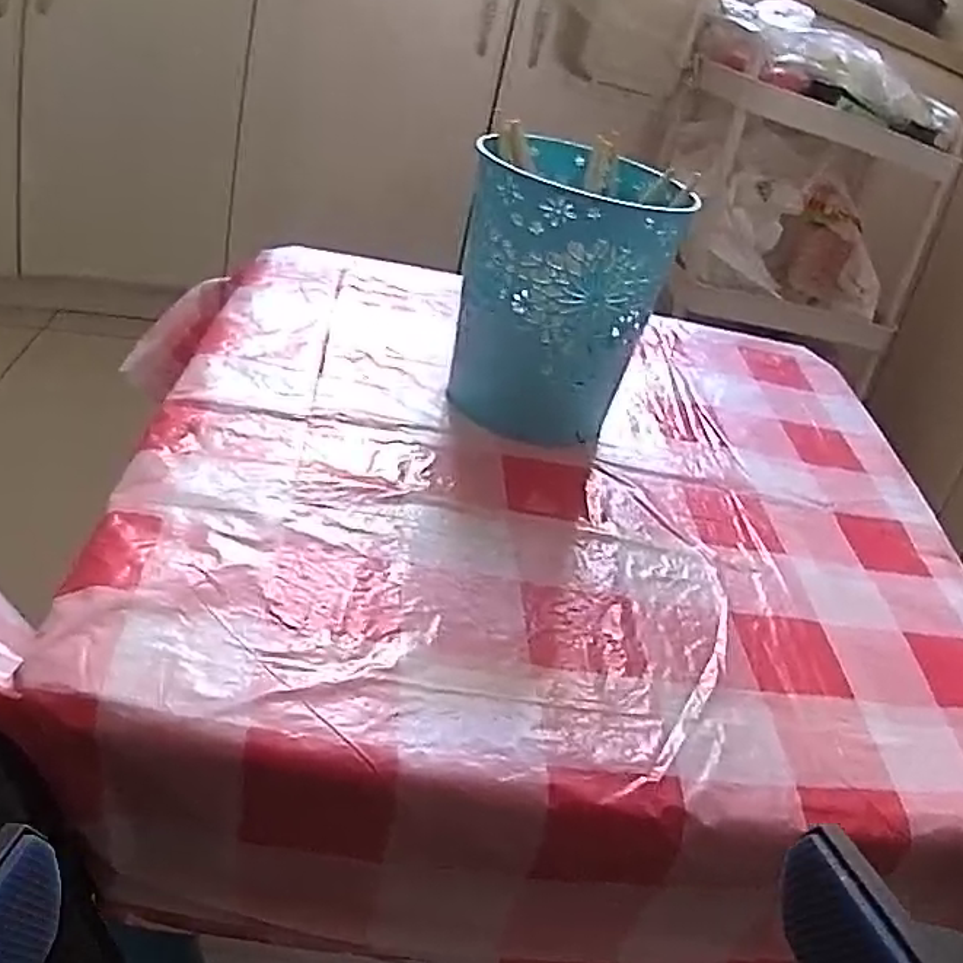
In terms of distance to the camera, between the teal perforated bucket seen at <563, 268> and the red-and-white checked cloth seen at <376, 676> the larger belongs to the teal perforated bucket.
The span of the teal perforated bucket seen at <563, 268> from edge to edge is 0.108 m.
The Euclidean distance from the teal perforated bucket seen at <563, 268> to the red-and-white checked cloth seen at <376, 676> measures 0.244 m.
